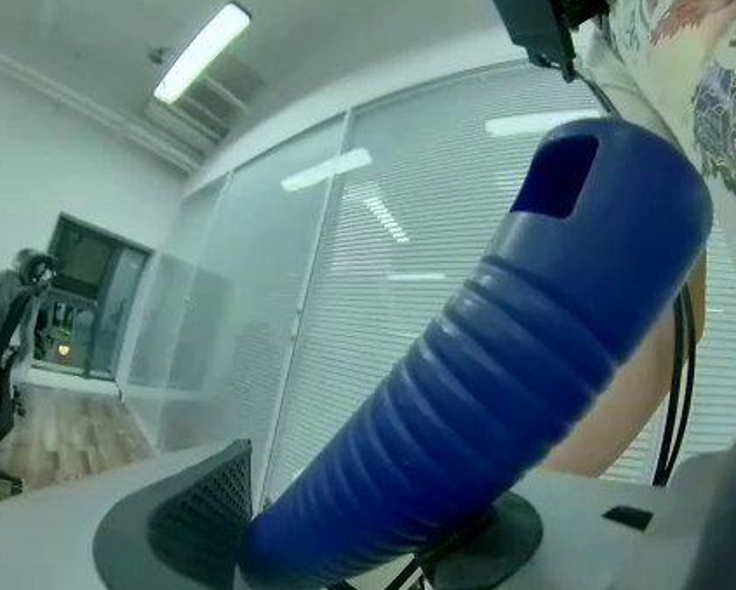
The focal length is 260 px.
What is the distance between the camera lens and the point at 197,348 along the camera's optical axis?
1.406m

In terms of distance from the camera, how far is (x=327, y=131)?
56.05 inches

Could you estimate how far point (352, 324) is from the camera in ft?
3.096

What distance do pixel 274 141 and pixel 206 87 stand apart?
5.137ft

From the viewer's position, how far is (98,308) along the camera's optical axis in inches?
82.27

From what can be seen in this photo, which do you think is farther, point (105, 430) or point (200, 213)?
point (200, 213)

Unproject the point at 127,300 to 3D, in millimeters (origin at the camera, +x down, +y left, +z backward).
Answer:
(25, 2939, -2412)

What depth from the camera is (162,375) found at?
158.2cm

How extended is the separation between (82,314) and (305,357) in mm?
3138

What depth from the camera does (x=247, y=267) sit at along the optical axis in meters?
1.377

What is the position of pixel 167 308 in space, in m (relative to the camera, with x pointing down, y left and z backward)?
(0.104, 1.722, -1.857)

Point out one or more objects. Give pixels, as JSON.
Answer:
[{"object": "blue grip", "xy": [484, 369]}]

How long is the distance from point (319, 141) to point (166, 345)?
74.52 inches

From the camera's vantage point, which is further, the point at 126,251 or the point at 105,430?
the point at 126,251

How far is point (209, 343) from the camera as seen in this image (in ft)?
4.430

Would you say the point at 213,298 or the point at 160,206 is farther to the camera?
the point at 160,206

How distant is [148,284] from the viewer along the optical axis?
2.392m

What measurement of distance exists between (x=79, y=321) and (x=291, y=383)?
310.7cm
